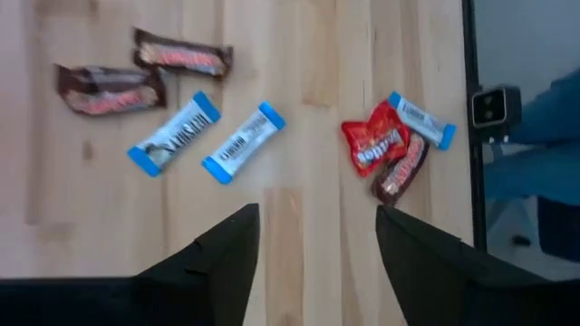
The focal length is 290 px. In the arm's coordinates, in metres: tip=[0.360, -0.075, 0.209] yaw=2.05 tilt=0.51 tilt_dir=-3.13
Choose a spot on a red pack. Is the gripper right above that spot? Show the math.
Red pack: at (377, 137)
Going straight down, the gripper lands at: (254, 204)
Error right in the picture: about 0.134 m
Error up in the picture: about 0.074 m
Picture right, in the arm's axes = (cos(yaw), sin(yaw)) = (cos(2.05), sin(2.05)) = (-0.461, 0.887)
Picture up, in the arm's axes = (-sin(yaw), cos(yaw)) = (-0.887, -0.461)
Move = error right * picture right + error up * picture up = 0.134 * (-0.461, 0.887) + 0.074 * (-0.887, -0.461) = (-0.127, 0.085) m
Goal = tip + move = (0.360, -0.075) + (-0.127, 0.085) = (0.233, 0.010) m
Distance to move = sqrt((-0.127)^2 + 0.085^2) = 0.153 m
Lined up (within 0.02 m)? 0.153 >= 0.02, so no
